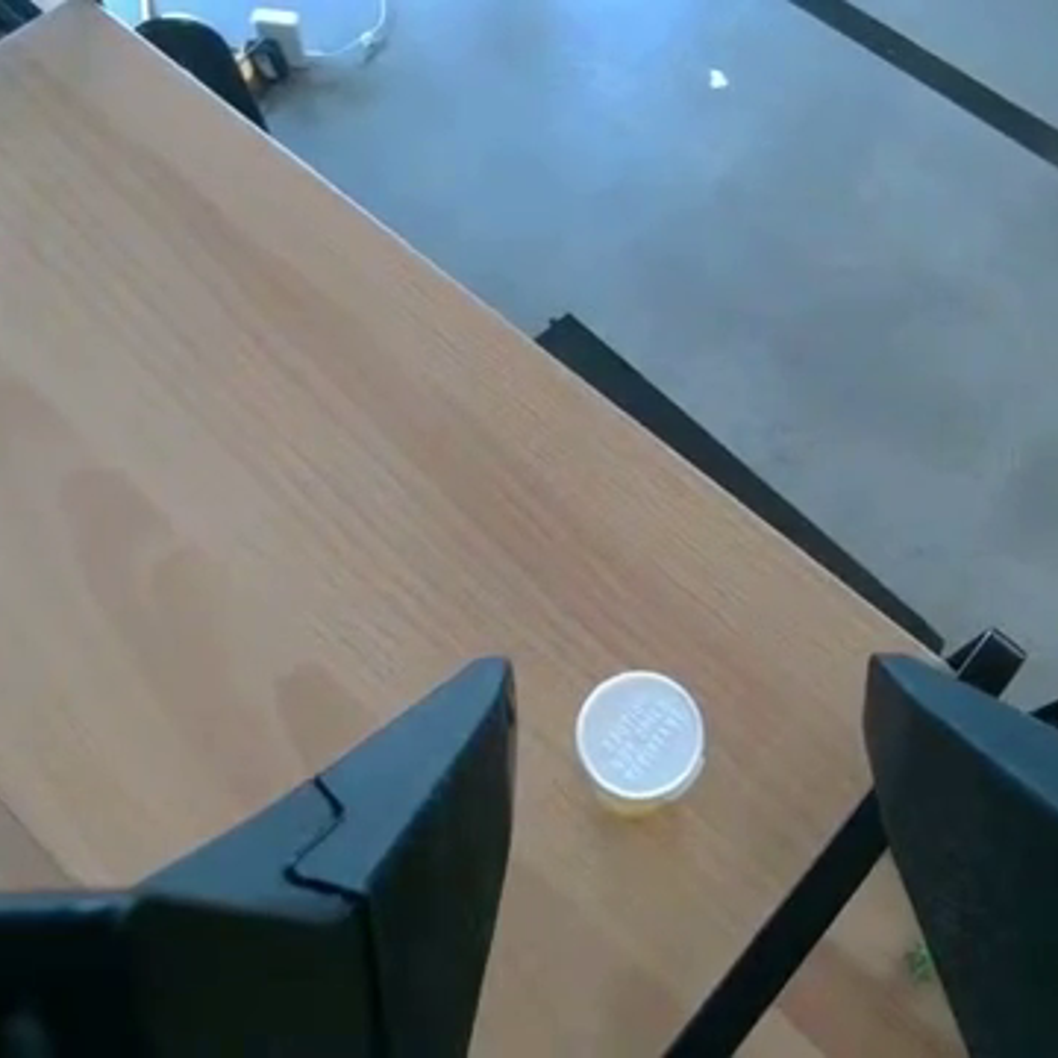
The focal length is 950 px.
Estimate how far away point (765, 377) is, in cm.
146.1
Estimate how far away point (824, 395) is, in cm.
144.9
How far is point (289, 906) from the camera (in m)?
0.053
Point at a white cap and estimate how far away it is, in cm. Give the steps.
Position in the image: (639, 718)
Endpoints: (640, 671), (640, 809)
Apparent span = 809 - 671 = 138 px
Real span: about 2.8 cm
Distance from the camera = focal length * real span / apparent span = 950 * 2.8 / 138 = 19.3 cm
